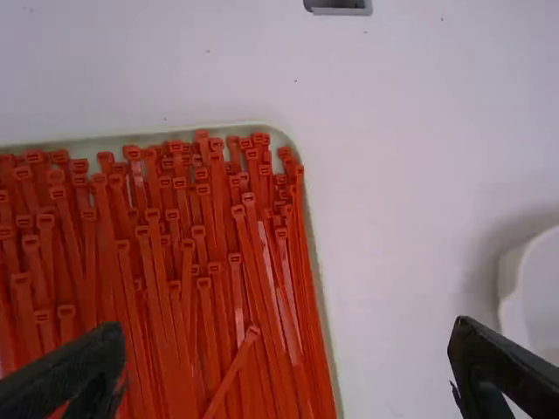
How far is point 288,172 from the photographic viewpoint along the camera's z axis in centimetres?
26.0

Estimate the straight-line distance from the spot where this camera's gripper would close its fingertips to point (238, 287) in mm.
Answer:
151

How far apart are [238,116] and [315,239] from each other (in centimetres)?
11.2

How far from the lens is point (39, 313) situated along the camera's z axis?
20.2 centimetres

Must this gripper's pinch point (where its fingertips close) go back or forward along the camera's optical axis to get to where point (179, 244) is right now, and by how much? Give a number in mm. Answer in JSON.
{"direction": "forward", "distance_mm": 138}

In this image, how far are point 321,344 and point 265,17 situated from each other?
10.34 inches

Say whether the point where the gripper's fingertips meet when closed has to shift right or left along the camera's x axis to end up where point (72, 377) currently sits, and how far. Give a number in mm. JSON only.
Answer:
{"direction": "left", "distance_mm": 46}

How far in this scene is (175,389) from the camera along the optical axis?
22.5cm

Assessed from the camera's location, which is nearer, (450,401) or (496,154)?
(450,401)

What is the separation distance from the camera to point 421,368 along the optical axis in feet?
0.98

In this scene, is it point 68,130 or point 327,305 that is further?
point 327,305

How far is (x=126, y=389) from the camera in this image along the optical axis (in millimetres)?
217

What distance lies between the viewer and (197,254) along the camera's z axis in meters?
0.24

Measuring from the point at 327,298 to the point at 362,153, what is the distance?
0.13 m

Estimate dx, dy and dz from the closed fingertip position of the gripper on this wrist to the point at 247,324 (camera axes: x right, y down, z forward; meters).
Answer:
(-0.029, 0.046, 0.151)

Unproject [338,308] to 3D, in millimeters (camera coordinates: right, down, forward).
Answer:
(42, 78, 277)

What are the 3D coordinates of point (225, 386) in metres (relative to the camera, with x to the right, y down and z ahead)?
(-0.042, 0.120, 0.234)

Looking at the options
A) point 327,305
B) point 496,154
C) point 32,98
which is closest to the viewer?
point 32,98

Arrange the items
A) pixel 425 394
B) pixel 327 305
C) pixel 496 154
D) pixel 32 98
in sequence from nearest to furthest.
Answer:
pixel 32 98
pixel 327 305
pixel 425 394
pixel 496 154

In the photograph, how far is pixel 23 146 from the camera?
208mm

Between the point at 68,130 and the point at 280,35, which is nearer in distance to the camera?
the point at 68,130

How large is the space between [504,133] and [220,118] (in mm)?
287

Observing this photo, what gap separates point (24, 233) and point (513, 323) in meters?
0.36

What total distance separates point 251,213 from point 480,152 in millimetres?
243

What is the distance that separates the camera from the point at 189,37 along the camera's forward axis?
0.829 ft

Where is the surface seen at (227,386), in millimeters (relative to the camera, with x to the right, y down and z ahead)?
(-41, 120, 235)

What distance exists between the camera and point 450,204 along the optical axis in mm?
318
